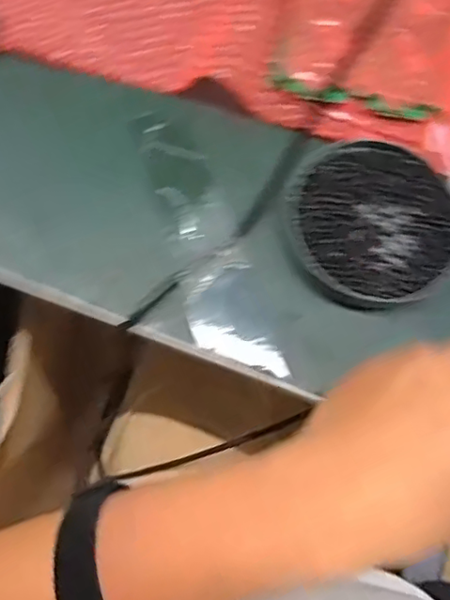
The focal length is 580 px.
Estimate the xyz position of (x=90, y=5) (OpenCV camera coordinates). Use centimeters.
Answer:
(-10.6, -23.3, 42.4)

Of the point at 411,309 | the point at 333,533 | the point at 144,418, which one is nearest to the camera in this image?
the point at 333,533

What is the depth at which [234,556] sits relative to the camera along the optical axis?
0.877 feet

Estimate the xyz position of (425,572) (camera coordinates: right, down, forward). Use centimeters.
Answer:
(16.0, 21.4, 50.8)

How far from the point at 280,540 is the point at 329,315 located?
0.497ft

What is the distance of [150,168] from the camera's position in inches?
15.80

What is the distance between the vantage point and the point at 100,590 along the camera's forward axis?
0.884 ft

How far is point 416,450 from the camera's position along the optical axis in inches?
10.55

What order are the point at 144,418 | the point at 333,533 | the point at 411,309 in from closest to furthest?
the point at 333,533, the point at 411,309, the point at 144,418

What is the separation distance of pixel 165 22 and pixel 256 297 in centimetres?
22.7

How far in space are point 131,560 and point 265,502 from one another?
2.48 inches

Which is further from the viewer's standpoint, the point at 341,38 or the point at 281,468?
the point at 341,38

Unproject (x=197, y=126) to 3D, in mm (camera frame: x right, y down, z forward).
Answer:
(-20, -128, 409)

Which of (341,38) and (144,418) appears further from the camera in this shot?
(144,418)

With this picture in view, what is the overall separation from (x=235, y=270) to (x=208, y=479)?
0.145m

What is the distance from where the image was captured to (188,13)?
0.421m

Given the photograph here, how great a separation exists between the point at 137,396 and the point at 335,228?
273 mm

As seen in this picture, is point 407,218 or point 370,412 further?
point 407,218

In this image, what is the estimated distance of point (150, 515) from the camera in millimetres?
273

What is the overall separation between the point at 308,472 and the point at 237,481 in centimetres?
3.2

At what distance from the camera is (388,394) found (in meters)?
0.277

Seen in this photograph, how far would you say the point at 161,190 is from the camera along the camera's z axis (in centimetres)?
39.8

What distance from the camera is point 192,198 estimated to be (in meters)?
0.396
